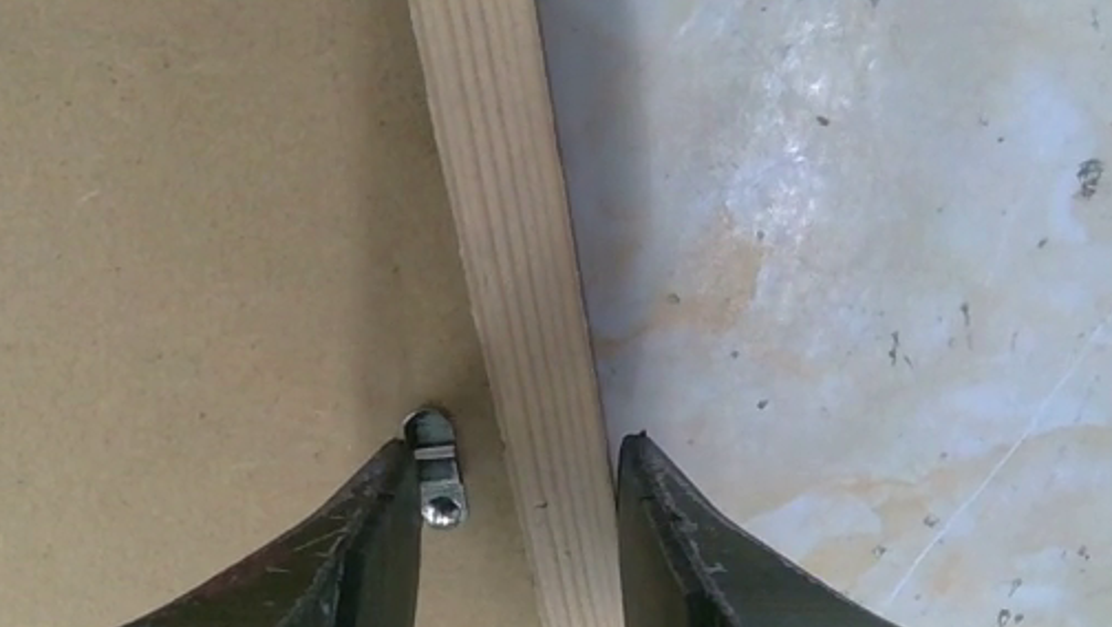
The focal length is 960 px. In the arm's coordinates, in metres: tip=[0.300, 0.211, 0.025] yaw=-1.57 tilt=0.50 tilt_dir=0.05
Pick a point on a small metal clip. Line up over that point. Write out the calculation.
Small metal clip: at (424, 427)
Going straight down, the gripper lands at: (520, 453)
Gap right in the image ~ -0.015 m
Gap up in the image ~ 0.004 m
Image right, in the arm's axes = (cos(yaw), sin(yaw)) = (cos(-1.57), sin(-1.57)) = (0.001, -1.000)
Image up, in the arm's axes = (-sin(yaw), cos(yaw)) = (1.000, 0.001)
Move = gap right * image right + gap up * image up = -0.015 * (0.001, -1.000) + 0.004 * (1.000, 0.001) = (0.004, 0.015) m
Target = tip + move = (0.300, 0.211) + (0.004, 0.015) = (0.304, 0.226) m
Length of the move = sqrt(0.004**2 + 0.015**2) = 0.016 m
Lined up before moving (within 0.02 m)? 0.016 < 0.02, so yes
